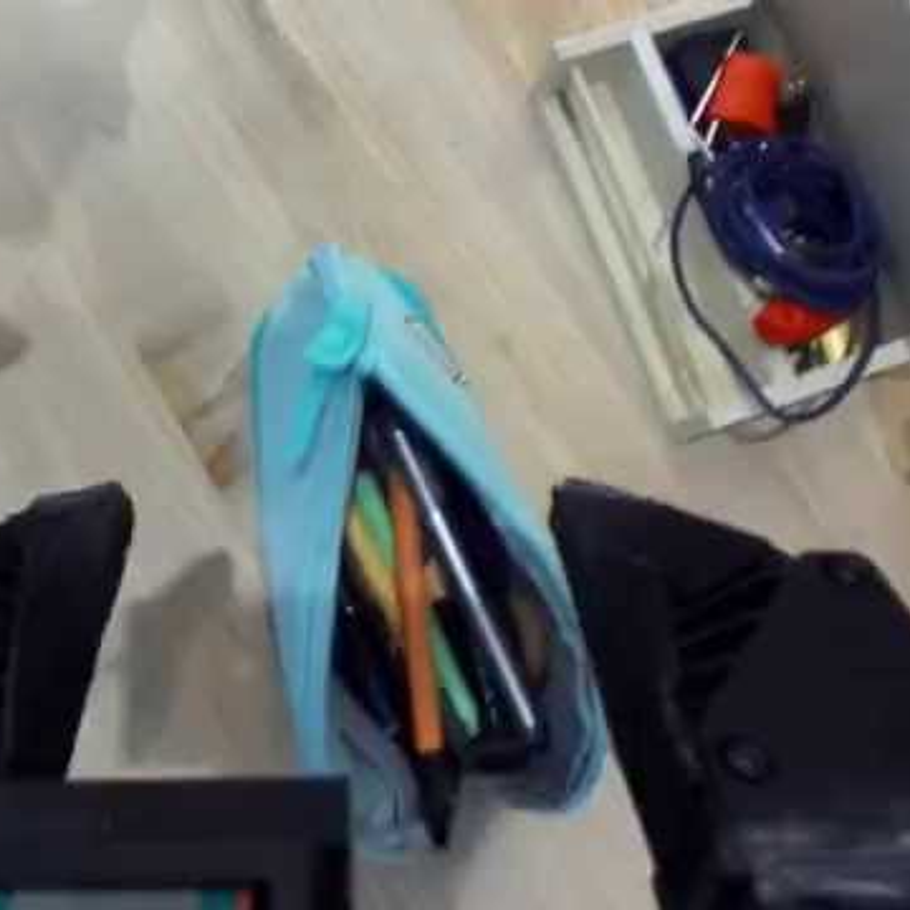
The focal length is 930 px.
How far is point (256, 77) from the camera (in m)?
0.439
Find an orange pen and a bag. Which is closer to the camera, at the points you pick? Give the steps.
Orange pen: at (405, 509), depth ≈ 37.1 cm
Bag: at (350, 345), depth ≈ 31.0 cm
Depths: 31.0 < 37.1
Closer to the camera: bag
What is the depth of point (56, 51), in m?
0.434
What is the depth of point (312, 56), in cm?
44.3
